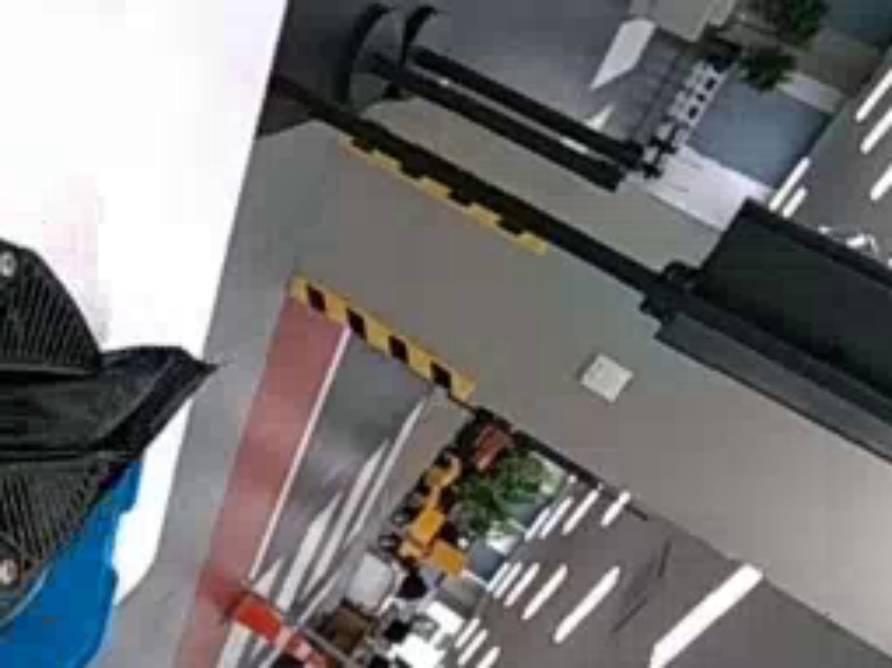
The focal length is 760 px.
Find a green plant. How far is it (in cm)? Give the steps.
Position in the image: (501, 487)
Edge pixels: (458, 502), (541, 486)
Size in pixels = √((541 - 458)² + (502 - 486)²) = 85 px
Real size ≈ 96.0 cm
Distance from the camera = focal length × real size / size in pixels = 760 × 96.0 / 85 = 858.4 cm
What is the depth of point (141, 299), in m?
0.579
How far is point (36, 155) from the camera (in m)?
0.408
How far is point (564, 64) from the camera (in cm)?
463.5
